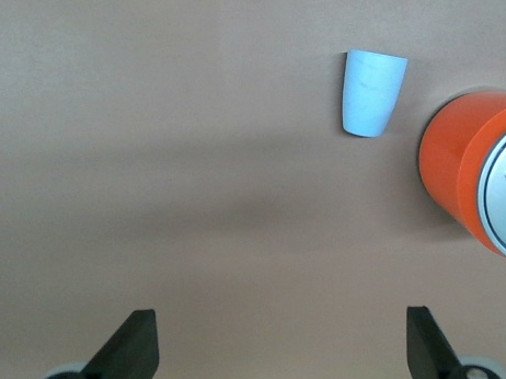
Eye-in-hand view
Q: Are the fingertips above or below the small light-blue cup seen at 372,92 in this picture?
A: below
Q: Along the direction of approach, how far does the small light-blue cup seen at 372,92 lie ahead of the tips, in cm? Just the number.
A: 38.0
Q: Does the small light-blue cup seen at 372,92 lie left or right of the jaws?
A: right
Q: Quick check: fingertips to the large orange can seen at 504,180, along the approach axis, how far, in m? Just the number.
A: 0.245
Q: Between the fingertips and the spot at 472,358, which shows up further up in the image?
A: the fingertips
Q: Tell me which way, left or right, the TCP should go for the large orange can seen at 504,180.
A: right
